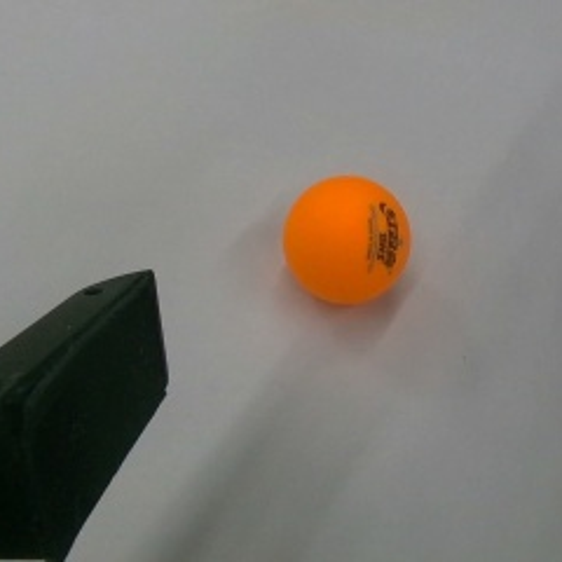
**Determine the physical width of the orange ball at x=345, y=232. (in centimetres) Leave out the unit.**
4

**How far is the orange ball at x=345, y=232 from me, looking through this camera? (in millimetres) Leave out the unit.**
144

